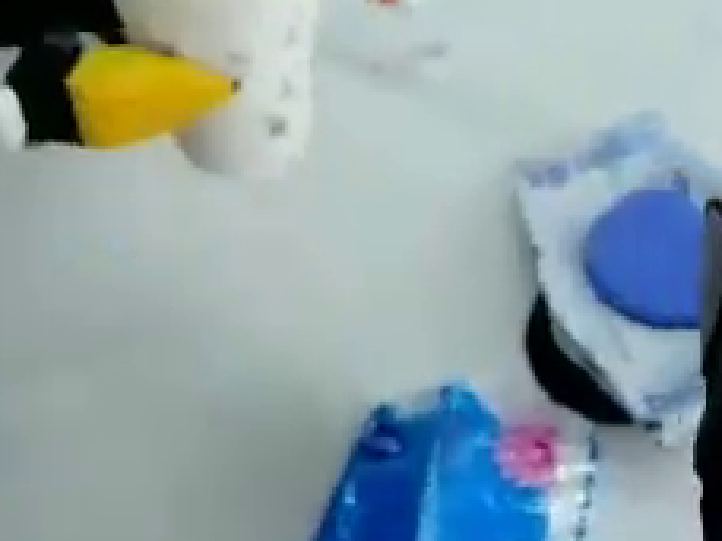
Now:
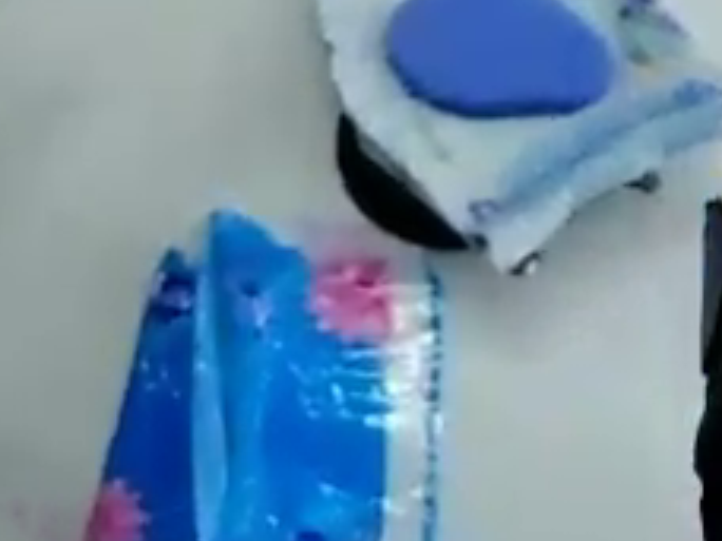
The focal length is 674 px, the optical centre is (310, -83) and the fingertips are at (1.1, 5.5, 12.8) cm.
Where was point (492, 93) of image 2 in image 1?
[669, 307]
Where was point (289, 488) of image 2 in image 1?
out of view
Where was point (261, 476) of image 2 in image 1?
out of view
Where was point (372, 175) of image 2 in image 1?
[558, 361]
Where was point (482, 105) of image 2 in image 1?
[661, 317]
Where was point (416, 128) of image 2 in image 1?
[607, 329]
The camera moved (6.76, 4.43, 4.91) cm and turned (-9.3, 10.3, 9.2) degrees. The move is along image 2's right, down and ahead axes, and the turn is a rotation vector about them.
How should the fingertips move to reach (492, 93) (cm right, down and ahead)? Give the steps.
Same point in image 1: (669, 307)
Lens distortion: too large to triangulate
Depth by eye ≈ 22.2 cm
Right of the camera ≈ 6.3 cm
Down from the camera ≈ 6.1 cm
From the fingertips = (right, down, depth) - fingertips = (6.3, 6.1, 22.2) - (1.1, 5.5, 12.8) = (5.2, 0.6, 9.4) cm
Between the fingers? no
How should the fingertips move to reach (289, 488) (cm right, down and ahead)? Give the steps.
Same point in image 1: out of view, so can't triangulate
Depth by eye ≈ 14.0 cm
Right of the camera ≈ -0.6 cm
Down from the camera ≈ 16.3 cm
From the fingertips = (right, down, depth) - fingertips = (-0.6, 16.3, 14.0) - (1.1, 5.5, 12.8) = (-1.7, 10.8, 1.2) cm
Between the fingers? no
